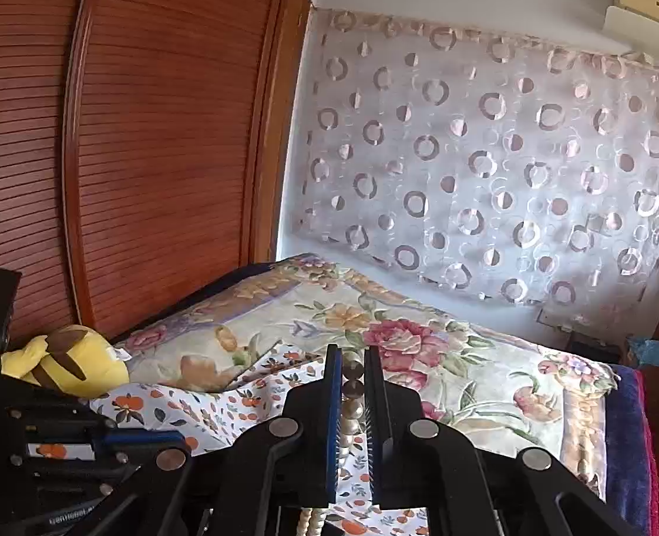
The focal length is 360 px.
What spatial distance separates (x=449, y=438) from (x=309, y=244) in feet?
7.706

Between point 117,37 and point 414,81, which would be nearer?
point 117,37

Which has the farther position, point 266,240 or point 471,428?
point 266,240

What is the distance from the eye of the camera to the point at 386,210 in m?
2.083

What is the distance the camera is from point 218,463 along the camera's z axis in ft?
0.226

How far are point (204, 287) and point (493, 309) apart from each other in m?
1.547

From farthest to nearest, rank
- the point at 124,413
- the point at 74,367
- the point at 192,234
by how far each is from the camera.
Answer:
the point at 192,234, the point at 74,367, the point at 124,413

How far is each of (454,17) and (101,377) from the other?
86.23 inches

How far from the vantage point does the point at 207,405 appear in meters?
0.608

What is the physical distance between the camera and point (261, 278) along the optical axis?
1.323m

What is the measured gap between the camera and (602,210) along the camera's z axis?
1457 mm

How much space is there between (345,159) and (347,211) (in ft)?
1.047

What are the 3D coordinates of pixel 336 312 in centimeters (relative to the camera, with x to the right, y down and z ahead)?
(2.3, 15.3, 124.5)

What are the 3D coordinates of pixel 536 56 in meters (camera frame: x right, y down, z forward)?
(1.050, -1.100, 1.409)

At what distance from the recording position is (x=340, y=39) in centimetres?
190.0

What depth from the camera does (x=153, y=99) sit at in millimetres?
824

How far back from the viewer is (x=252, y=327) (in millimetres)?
1038

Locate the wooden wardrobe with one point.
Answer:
(32, 136)
